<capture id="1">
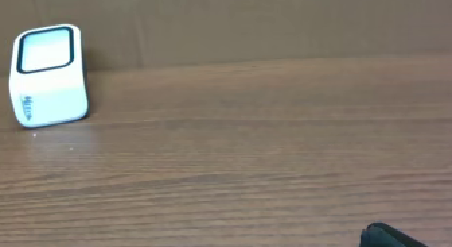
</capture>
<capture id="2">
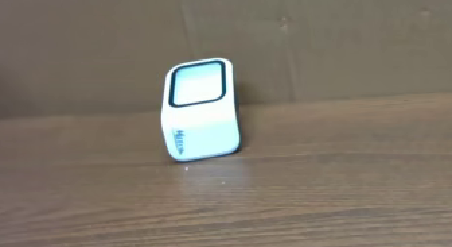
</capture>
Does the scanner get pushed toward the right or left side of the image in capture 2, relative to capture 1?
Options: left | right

right

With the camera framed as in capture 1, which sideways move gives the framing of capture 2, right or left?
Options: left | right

left

